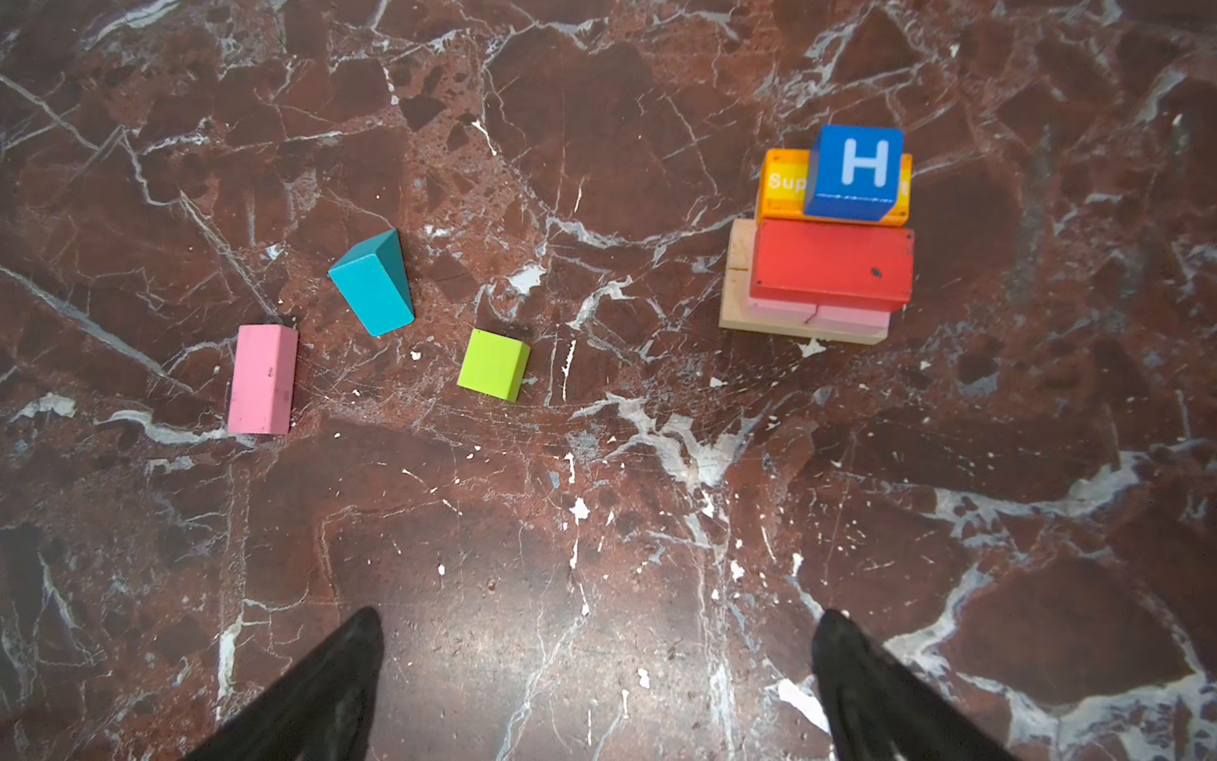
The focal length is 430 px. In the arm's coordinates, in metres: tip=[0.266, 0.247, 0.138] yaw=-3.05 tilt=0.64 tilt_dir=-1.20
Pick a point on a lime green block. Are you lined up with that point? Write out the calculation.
Lime green block: at (496, 355)
Spot straight below the gripper: (639, 527)
Gap right in the picture: about -0.073 m
Gap up in the picture: about 0.084 m
Picture right, in the arm's axes = (cos(yaw), sin(yaw)) = (cos(-3.05), sin(-3.05)) = (-0.996, -0.091)
Picture up, in the arm's axes = (-sin(yaw), cos(yaw)) = (0.091, -0.996)
Move = gap right * picture right + gap up * picture up = -0.073 * (-0.996, -0.091) + 0.084 * (0.091, -0.996) = (0.080, -0.077) m
Goal = tip + move = (0.266, 0.247) + (0.080, -0.077) = (0.346, 0.170) m
Distance to move = sqrt(0.080^2 + (-0.077)^2) = 0.111 m
Lined up (within 0.02 m)? 0.111 >= 0.02, so no
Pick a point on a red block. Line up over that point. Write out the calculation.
Red block: at (830, 265)
Spot straight below the gripper: (639, 527)
Gap right in the picture: about 0.085 m
Gap up in the picture: about 0.108 m
Picture right, in the arm's axes = (cos(yaw), sin(yaw)) = (cos(-3.05), sin(-3.05)) = (-0.996, -0.091)
Picture up, in the arm's axes = (-sin(yaw), cos(yaw)) = (0.091, -0.996)
Move = gap right * picture right + gap up * picture up = 0.085 * (-0.996, -0.091) + 0.108 * (0.091, -0.996) = (-0.075, -0.115) m
Goal = tip + move = (0.266, 0.247) + (-0.075, -0.115) = (0.191, 0.132) m
Distance to move = sqrt((-0.075)^2 + (-0.115)^2) = 0.137 m
Lined up to begin with (within 0.02 m)? 0.137 >= 0.02, so no
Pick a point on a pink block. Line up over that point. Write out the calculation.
Pink block: at (264, 373)
Spot straight below the gripper: (639, 527)
Gap right in the picture: about -0.216 m
Gap up in the picture: about 0.079 m
Picture right, in the arm's axes = (cos(yaw), sin(yaw)) = (cos(-3.05), sin(-3.05)) = (-0.996, -0.091)
Picture up, in the arm's axes = (-sin(yaw), cos(yaw)) = (0.091, -0.996)
Move = gap right * picture right + gap up * picture up = -0.216 * (-0.996, -0.091) + 0.079 * (0.091, -0.996) = (0.222, -0.059) m
Goal = tip + move = (0.266, 0.247) + (0.222, -0.059) = (0.488, 0.188) m
Distance to move = sqrt(0.222^2 + (-0.059)^2) = 0.230 m
Lined up to begin with (within 0.02 m)? 0.230 >= 0.02, so no
